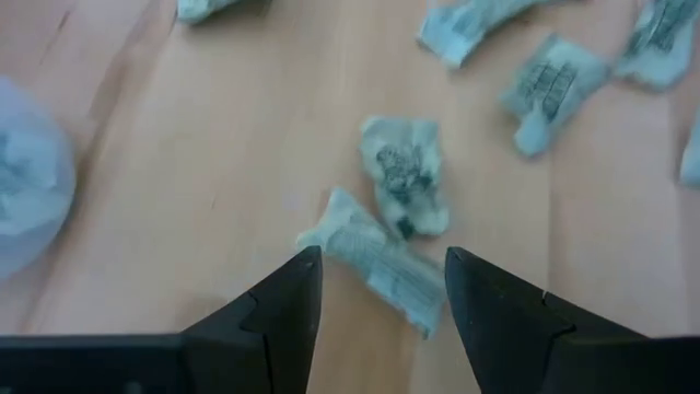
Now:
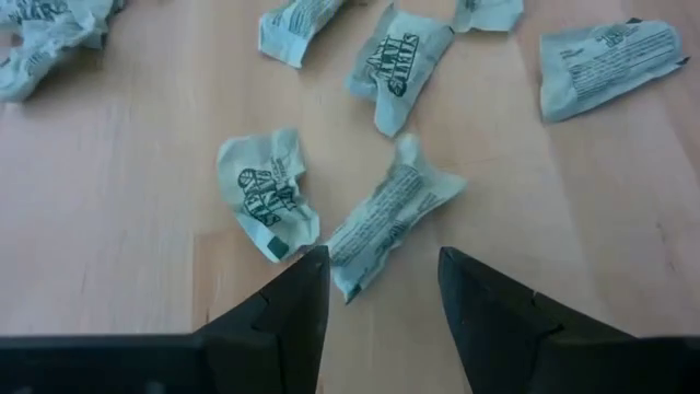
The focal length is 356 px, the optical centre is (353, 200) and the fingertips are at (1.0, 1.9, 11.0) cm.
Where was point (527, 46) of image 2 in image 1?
[679, 108]
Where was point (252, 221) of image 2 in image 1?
[387, 196]
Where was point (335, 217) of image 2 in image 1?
[460, 215]
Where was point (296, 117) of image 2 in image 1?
[439, 112]
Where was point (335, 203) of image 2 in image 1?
[461, 201]
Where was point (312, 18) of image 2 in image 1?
[480, 22]
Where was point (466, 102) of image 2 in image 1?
[605, 143]
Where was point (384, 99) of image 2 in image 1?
[534, 120]
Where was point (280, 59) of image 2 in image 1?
[436, 52]
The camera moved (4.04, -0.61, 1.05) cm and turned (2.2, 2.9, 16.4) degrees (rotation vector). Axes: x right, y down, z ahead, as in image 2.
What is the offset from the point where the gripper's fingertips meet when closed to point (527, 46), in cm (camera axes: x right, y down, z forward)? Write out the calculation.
Match in image 1: (679, 108)
Lens distortion: small
Corrected for the turn = (679, 108) rotated by (-2.2, -2.9, -16.4) degrees = (609, 45)
Disparity in x = 609 − 527 = 82 px
Pixels from centre = 609 − 353 = 256 px
Depth = (focal length × move right − pixels from centre × move ahead) ÷ disparity = (356 × 4.04 − 256 × 1.05) ÷ 82 = (1438.24 − 268.8) ÷ 82 = 1169.44 ÷ 82 = 14.3 cm
Right of the camera ≈ 7.1 cm
Down from the camera ≈ -6.3 cm
From the fingertips = (right, down, depth) − fingertips = (7.1, -6.3, 14.3) − (1.0, 1.9, 11.0) = (6.1, -8.2, 3.3) cm
Would the fingertips close on that exact spot? no
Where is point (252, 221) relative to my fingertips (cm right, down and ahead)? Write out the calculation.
Match in image 1: (387, 196)
Lens distortion: small
Corrected for the turn = (387, 196) rotated by (-2.2, -2.9, -16.4) degrees = (369, 203)
Disparity in x = 369 − 252 = 117 px
Pixels from centre = 369 − 353 = 16 px
Depth = (focal length × move right − pixels from centre × move ahead) ÷ disparity = (356 × 4.04 − 16 × 1.05) ÷ 117 = (1438.24 − 16.8) ÷ 117 = 1421.44 ÷ 117 = 12.1 cm
Right of the camera = (x − centre x) × depth ÷ focal length = (252 − 353) × 12.1 ÷ 356 = -3.4 cm
Down from the camera = (y − centre y) × depth ÷ focal length = (221 − 200) × 12.1 ÷ 356 = 0.7 cm
From the fingertips = (right, down, depth) − fingertips = (-3.4, 0.7, 12.1) − (1.0, 1.9, 11.0) = (-4.4, -1.2, 1.1) cm
Would the fingertips close on that exact spot? maybe
